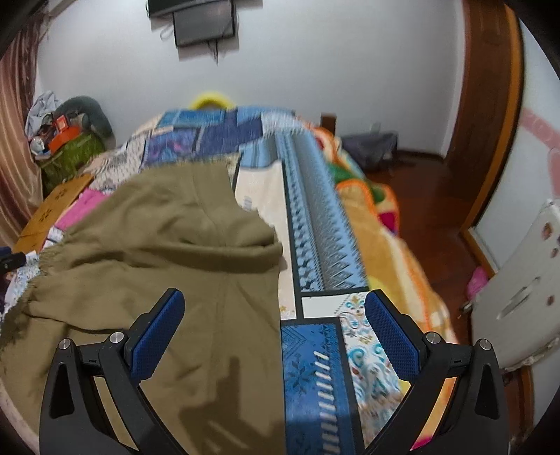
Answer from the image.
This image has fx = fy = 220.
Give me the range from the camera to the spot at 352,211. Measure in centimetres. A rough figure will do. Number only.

32

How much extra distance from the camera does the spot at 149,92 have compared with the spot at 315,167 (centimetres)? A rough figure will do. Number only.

74

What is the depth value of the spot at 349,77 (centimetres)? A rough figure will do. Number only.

119

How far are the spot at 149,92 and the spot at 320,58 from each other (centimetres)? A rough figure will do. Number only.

123

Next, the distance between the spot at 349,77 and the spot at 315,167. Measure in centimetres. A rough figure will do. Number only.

135

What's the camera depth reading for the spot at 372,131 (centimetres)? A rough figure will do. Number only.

151

